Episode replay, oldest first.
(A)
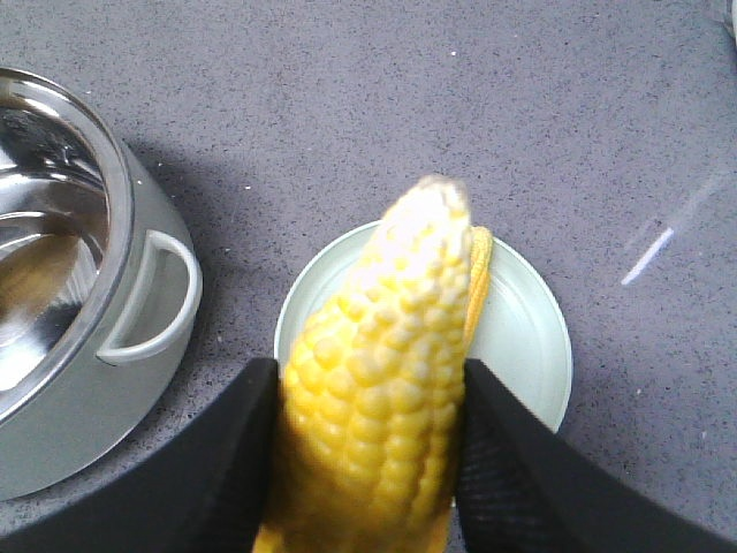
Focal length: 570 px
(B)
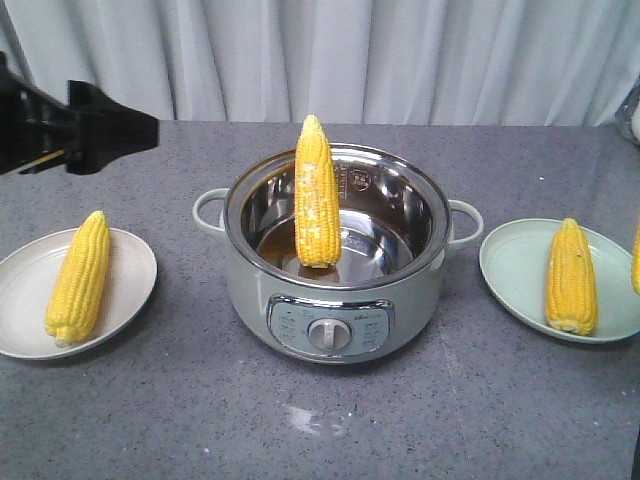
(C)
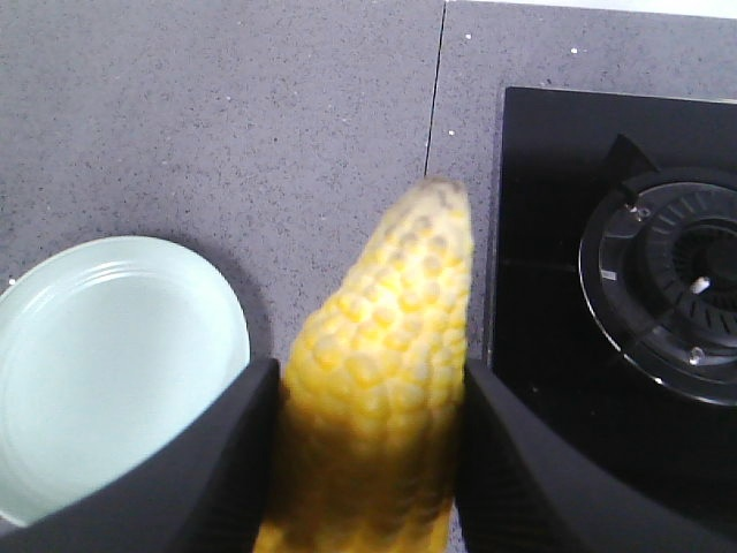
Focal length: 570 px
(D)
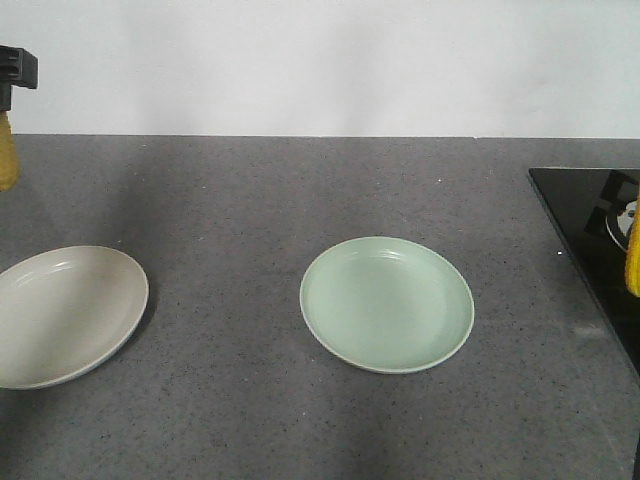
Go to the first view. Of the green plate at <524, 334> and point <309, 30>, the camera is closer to the green plate at <524, 334>.
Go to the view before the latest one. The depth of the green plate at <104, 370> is 39.6 centimetres.
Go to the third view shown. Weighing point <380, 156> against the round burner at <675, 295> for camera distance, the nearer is the round burner at <675, 295>.
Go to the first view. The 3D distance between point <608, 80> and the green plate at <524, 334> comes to 25.2 centimetres.
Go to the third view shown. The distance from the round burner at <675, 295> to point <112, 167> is 44.2 centimetres.
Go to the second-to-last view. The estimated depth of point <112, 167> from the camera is 48.4 centimetres.
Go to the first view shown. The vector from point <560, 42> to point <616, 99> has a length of 7.7 centimetres.
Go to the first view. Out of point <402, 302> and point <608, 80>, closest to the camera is point <402, 302>.
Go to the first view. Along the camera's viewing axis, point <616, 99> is 48.1 centimetres out.
